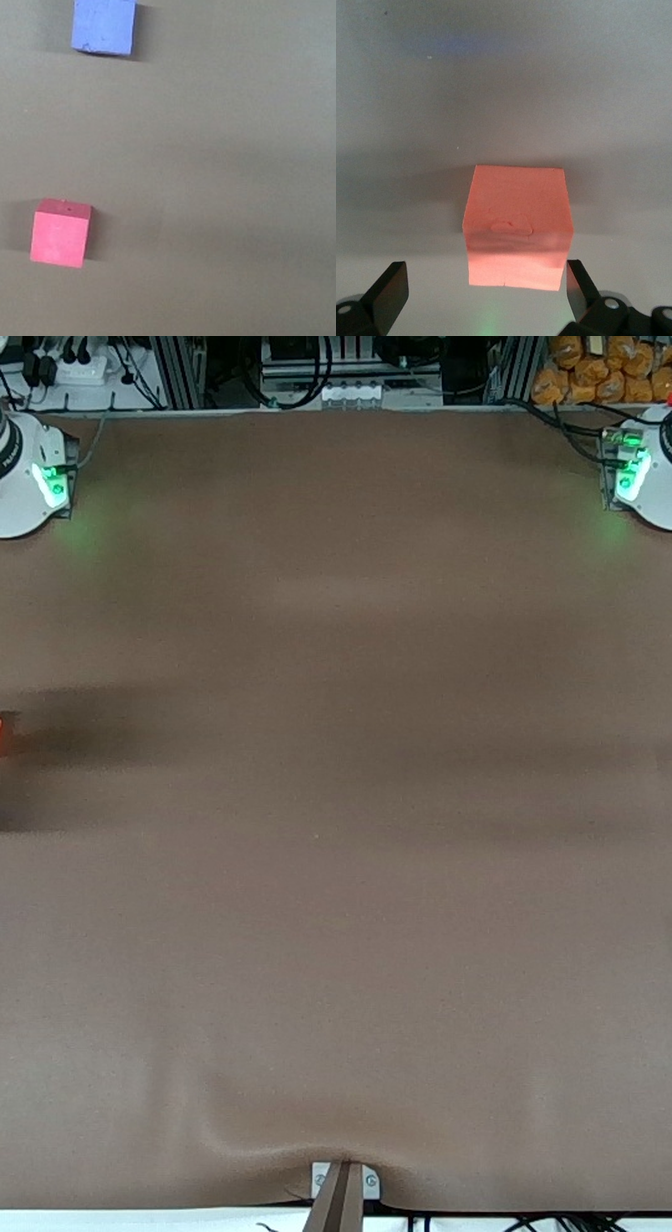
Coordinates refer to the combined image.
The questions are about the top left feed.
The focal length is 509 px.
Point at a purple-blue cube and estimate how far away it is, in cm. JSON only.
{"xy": [103, 23], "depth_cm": 51.3}
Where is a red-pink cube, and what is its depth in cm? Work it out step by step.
Pixel: (59, 234)
Edge pixels: (54, 263), (65, 201)
Apparent span = sqrt((65 - 54)**2 + (263 - 201)**2) = 63 px
True span ~ 7.6 cm
Distance from the camera = focal length * true span / apparent span = 509 * 7.6 / 63 = 61.4 cm
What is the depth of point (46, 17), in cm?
56.9
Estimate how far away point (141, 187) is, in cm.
61.2
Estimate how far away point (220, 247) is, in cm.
62.8
